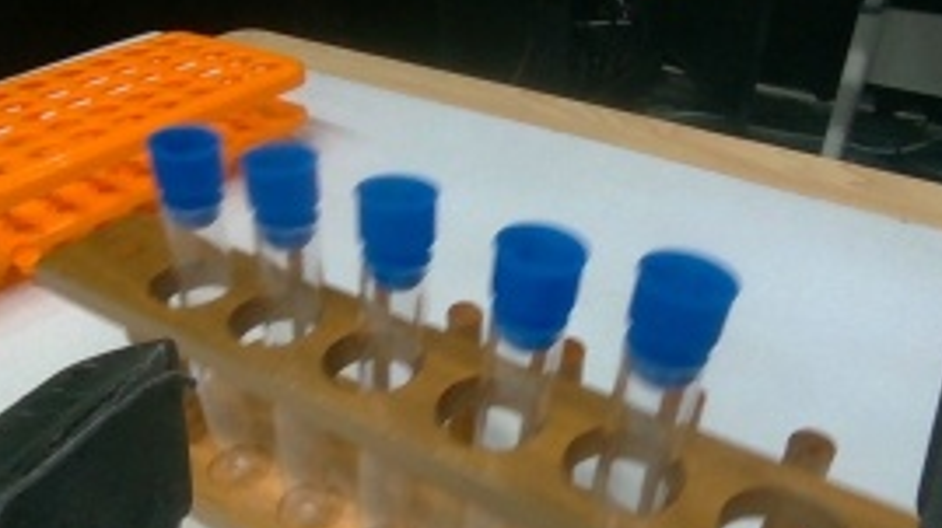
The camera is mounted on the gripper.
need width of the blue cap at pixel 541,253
Side to side, the width of the blue cap at pixel 541,253 is about 15 mm.
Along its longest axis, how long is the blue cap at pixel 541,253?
The longest visible dimension of the blue cap at pixel 541,253 is 22 mm.
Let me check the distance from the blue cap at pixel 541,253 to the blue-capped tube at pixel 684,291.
As the crow flies, the blue cap at pixel 541,253 to the blue-capped tube at pixel 684,291 is 27 mm.
